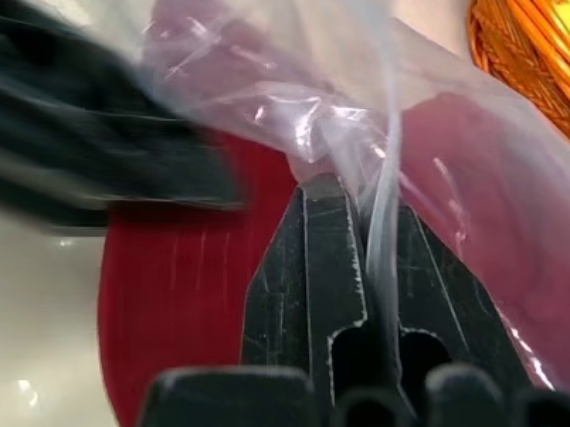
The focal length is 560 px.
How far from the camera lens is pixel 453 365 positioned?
0.06 metres

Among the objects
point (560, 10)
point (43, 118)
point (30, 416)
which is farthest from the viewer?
point (560, 10)

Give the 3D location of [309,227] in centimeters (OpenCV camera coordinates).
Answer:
(0.4, 0.2, 8.0)

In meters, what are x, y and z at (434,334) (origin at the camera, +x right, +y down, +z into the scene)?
(0.017, 0.014, 0.065)

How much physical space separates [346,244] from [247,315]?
0.66 inches

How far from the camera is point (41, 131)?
0.09 m

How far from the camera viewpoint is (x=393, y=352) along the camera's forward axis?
0.216 ft

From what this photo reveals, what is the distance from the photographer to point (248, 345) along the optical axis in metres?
0.07

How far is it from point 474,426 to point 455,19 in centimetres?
35.4

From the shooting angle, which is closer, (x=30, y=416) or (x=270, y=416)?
(x=270, y=416)

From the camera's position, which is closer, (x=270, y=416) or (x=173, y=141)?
(x=270, y=416)

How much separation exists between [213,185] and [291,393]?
0.192 feet

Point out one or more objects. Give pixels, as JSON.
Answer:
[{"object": "clear plastic bag", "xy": [326, 47]}, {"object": "cap", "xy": [183, 304]}]

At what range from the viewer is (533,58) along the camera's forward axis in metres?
0.28

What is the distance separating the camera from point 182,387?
2.37 inches

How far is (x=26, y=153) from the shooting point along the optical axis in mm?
87

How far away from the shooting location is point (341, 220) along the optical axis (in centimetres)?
8.1
